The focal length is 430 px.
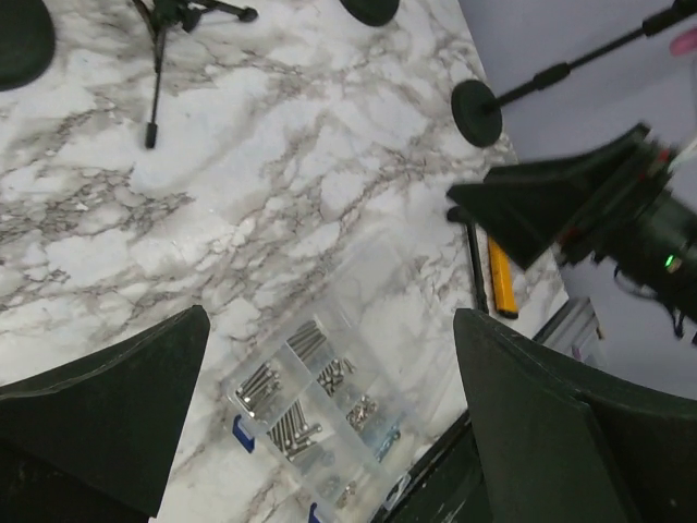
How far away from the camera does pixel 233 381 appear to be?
384 mm

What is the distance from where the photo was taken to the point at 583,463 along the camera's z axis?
0.229 ft

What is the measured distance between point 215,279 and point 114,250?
3.44 inches

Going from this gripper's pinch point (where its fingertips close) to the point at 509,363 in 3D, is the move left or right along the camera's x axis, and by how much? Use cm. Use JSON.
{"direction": "right", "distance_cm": 4.4}

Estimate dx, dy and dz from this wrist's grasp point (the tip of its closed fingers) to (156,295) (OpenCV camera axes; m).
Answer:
(-0.162, 0.006, 0.218)

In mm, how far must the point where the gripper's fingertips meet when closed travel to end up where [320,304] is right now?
313

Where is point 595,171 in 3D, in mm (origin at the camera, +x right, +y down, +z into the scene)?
(141, -55, 245)

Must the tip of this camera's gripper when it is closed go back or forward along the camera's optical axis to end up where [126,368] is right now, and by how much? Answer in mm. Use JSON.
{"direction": "back", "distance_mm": 54}

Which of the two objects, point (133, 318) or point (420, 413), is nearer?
point (133, 318)

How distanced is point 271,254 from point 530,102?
1.796ft

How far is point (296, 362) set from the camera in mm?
408

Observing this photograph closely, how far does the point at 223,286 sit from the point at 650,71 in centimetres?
64.3

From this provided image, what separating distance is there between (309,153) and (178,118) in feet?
0.470

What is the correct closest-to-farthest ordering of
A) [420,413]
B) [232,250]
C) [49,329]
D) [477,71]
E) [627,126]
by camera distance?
[49,329] → [232,250] → [420,413] → [627,126] → [477,71]

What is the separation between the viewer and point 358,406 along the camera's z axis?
46.5 cm

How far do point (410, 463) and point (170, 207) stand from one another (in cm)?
39.0

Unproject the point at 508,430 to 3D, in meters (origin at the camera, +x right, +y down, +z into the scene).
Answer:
(0.038, 0.039, 0.101)

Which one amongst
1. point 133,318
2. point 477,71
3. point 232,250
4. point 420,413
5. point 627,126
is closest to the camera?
point 133,318

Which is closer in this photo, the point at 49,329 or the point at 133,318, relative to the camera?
the point at 49,329

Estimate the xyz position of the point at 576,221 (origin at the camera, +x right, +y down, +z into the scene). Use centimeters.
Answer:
(13.8, -2.7, 25.9)

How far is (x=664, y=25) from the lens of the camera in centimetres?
47.3

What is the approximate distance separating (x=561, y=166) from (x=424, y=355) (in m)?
0.287

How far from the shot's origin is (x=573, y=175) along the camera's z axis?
0.252 m

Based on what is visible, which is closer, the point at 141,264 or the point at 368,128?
the point at 141,264

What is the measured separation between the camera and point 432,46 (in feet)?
2.104

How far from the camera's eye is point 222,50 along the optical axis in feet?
1.430

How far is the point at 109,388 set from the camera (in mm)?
88
